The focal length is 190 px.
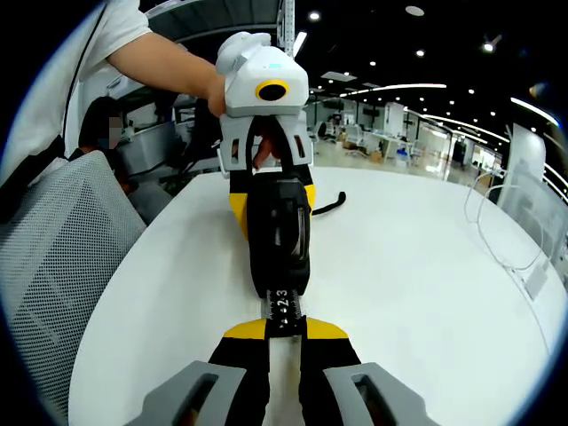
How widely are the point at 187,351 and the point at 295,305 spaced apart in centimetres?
8.8

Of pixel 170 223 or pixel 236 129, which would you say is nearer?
pixel 236 129

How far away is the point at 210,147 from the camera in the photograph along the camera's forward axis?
95.1 cm

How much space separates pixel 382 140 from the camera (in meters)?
3.91

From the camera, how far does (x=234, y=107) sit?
13.6cm

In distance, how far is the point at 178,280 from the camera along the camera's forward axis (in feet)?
0.52

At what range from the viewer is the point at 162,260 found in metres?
0.18

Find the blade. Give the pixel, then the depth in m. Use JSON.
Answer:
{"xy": [282, 304], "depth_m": 0.122}

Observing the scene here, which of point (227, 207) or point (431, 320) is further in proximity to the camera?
point (227, 207)

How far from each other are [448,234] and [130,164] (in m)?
1.42

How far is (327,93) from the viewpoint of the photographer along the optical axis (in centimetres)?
448.5

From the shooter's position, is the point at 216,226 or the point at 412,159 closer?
the point at 216,226

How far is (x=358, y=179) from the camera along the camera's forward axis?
16.61 inches

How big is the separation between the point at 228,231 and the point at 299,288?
0.448 feet

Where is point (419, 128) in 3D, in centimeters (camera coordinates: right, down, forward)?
(373.8, -275.5, 380.3)

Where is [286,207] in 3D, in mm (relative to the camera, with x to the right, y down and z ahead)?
(-1, -12, 122)

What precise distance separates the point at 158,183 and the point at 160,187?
0.13 meters

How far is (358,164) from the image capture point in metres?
3.53
